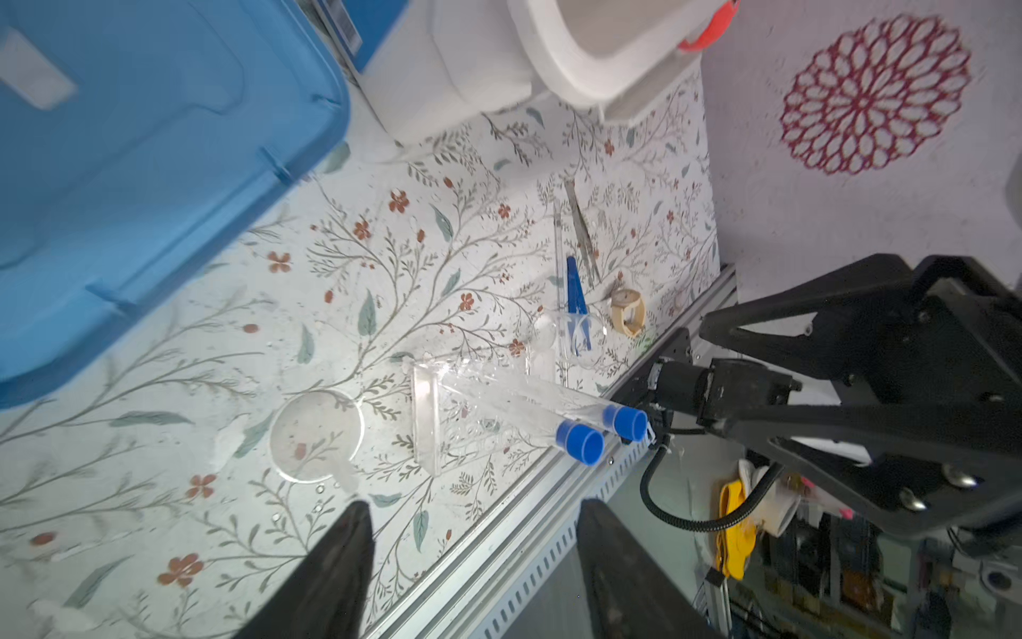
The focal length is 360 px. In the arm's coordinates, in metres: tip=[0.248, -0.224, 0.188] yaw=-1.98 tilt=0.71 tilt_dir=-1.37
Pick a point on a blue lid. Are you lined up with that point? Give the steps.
Blue lid: pixel (580, 440)
Where the gripper would land if lowered vertically: (319, 376)
Error right in the picture ≈ 0.080 m
Error up in the picture ≈ -0.009 m
Picture right, in the arm's axes = (cos(yaw), sin(yaw)) = (cos(-1.98), sin(-1.98)) = (-0.398, -0.917)
Picture up, in the arm's axes = (-sin(yaw), cos(yaw)) = (0.917, -0.398)
Move = error right · picture right + error up · picture up = 0.080 · (-0.398, -0.917) + (-0.009) · (0.917, -0.398) = (-0.040, -0.070) m
Target = tip + move = (0.248, -0.224) + (-0.040, -0.070) = (0.208, -0.294) m
Length of the move = √((-0.040)² + (-0.070)²) = 0.081 m
Lined up (within 0.02 m)? 0.081 ≥ 0.02, so no
